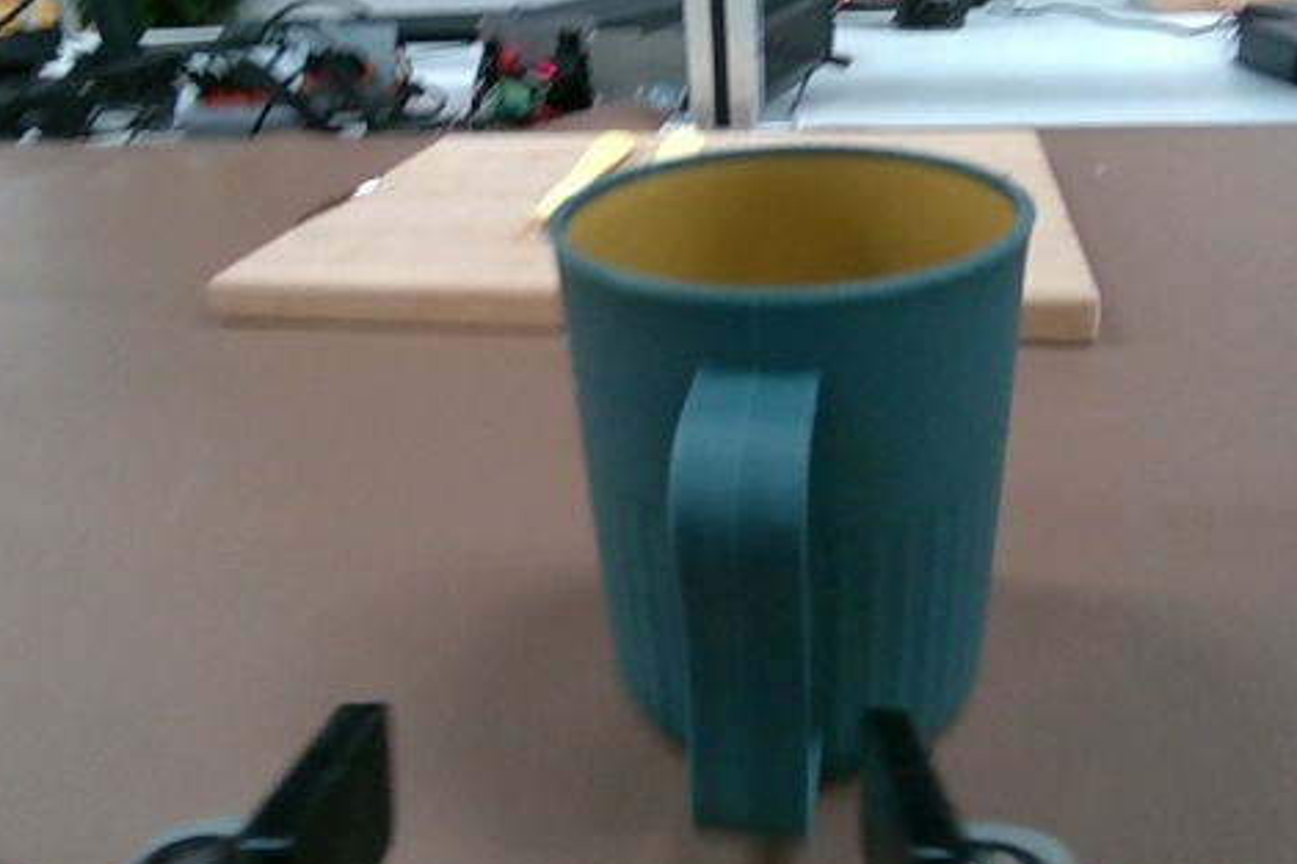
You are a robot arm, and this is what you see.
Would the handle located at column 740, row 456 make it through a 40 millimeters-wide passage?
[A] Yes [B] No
A
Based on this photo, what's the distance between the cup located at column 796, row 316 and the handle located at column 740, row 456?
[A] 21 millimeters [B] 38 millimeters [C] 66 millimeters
A
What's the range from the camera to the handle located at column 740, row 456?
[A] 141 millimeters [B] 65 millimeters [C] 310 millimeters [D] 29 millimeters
A
